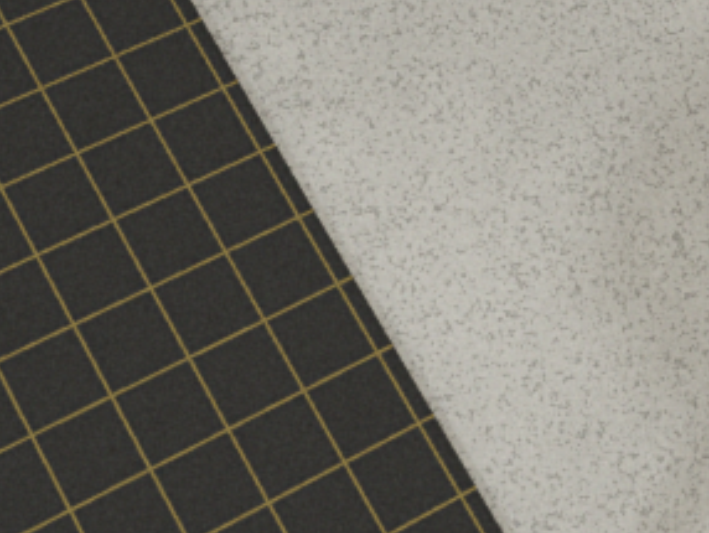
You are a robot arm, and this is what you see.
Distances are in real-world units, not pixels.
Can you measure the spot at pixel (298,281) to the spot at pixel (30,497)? Approximately 6.4 cm
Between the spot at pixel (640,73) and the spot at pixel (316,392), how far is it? Approximately 9.8 cm
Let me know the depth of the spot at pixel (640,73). Approximately 29.7 cm
